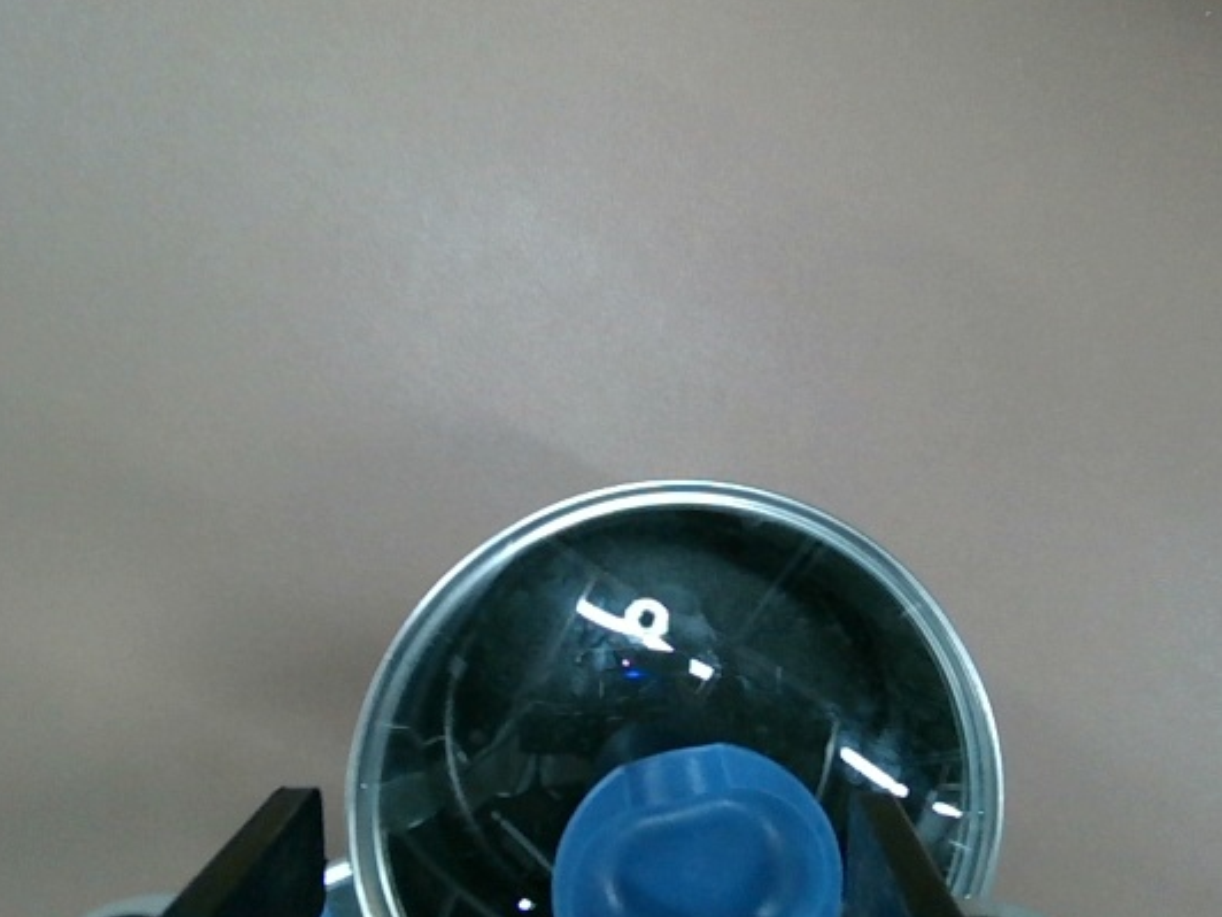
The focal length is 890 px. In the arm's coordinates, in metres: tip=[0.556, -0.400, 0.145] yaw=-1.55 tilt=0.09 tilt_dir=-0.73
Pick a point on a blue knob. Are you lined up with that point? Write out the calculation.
Blue knob: pixel (697, 865)
Going straight down, the gripper lands at: (591, 687)
Error right in the image ≈ 0.023 m
Error up in the image ≈ -0.021 m
Image right, in the arm's axes = (cos(yaw), sin(yaw)) = (cos(-1.55), sin(-1.55)) = (0.021, -1.000)
Image up, in the arm's axes = (-sin(yaw), cos(yaw)) = (1.000, 0.021)
Move = error right × image right + error up × image up = 0.023 × (0.021, -1.000) + (-0.021) × (1.000, 0.021) = (-0.021, -0.023) m
Goal = tip + move = (0.556, -0.400) + (-0.021, -0.023) = (0.535, -0.423) m
Length of the move = √((-0.021)² + (-0.023)²) = 0.031 m
Lined up (within 0.02 m)? 0.031 ≥ 0.02, so no
